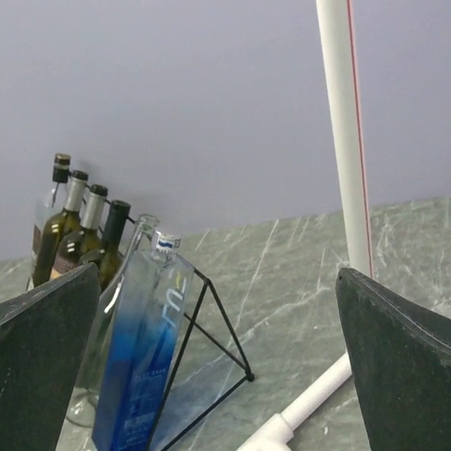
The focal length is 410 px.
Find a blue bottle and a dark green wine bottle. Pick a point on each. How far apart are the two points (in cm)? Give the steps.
Blue bottle: pixel (158, 272), depth ≈ 46.9 cm
Dark green wine bottle: pixel (105, 257), depth ≈ 59.8 cm
Difference in the image plane ≈ 10.1 cm
Depth difference = 59.8 − 46.9 = 12.9 cm
Straight-line distance = √(difference in the image plane² + depth difference²) = √(10.1² + 12.9²) = 16.4 cm
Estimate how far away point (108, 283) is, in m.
0.590
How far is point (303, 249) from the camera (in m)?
0.757
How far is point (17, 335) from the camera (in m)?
0.092
